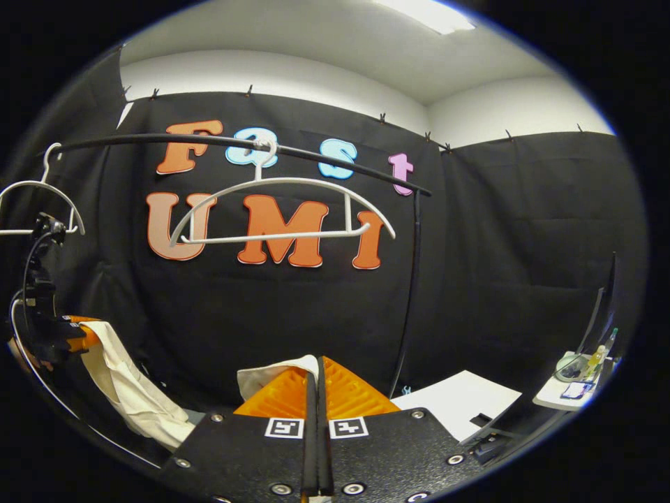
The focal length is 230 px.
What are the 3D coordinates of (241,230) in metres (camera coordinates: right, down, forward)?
(-0.405, -0.104, 0.910)

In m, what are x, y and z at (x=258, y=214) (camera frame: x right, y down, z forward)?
(-0.336, -0.187, 0.935)

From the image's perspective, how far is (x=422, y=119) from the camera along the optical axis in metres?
2.23

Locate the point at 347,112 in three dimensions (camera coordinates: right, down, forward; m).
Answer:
(0.104, -0.969, 1.124)

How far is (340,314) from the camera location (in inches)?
43.32

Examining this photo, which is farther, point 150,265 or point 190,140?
point 150,265

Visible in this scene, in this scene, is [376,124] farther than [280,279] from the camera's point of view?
Yes

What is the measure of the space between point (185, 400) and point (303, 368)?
1.33 meters

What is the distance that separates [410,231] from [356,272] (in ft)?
1.53

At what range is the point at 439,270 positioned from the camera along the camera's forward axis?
4.621 ft

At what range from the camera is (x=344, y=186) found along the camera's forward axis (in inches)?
43.68

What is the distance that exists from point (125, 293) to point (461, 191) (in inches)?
80.62

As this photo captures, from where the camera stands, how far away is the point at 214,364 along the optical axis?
2.799 ft

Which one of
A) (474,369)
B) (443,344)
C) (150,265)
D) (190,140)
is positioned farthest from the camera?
(443,344)

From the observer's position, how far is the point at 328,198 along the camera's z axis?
1.08m

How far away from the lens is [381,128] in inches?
48.14

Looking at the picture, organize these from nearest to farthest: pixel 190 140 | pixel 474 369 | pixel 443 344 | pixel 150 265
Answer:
1. pixel 190 140
2. pixel 150 265
3. pixel 474 369
4. pixel 443 344

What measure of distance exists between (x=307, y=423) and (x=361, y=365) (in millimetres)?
1287

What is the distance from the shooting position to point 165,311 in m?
0.75

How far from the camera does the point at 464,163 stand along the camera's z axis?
1.34m

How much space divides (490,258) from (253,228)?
4.350 feet

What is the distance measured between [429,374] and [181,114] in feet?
7.67

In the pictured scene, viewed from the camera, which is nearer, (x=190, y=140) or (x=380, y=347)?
(x=190, y=140)
